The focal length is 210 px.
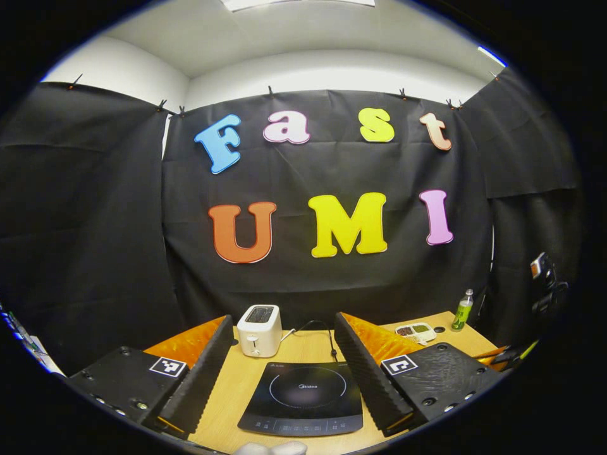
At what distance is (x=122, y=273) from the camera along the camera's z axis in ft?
1.85

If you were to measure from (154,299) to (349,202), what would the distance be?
103.1cm

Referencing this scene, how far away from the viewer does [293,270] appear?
851 mm

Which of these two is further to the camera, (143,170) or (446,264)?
(446,264)

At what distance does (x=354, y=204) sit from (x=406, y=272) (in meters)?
0.43

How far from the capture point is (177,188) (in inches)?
33.56

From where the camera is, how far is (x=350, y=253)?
0.85 meters

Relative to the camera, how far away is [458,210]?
81.8 centimetres

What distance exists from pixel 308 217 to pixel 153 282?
0.79 meters

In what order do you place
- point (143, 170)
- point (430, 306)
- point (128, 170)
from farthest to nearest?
point (430, 306)
point (143, 170)
point (128, 170)

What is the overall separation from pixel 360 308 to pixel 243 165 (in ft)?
3.01

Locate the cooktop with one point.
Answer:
(301,398)

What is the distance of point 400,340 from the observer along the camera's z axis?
9.5 cm

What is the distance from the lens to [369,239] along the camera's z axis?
85.3cm

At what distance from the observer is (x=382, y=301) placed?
2.717 ft

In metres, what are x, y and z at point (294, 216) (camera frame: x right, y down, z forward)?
(-0.039, -0.054, 0.856)

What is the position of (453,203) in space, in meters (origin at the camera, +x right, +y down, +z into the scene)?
(0.772, -0.142, 0.825)

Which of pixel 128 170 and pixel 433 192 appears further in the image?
pixel 433 192
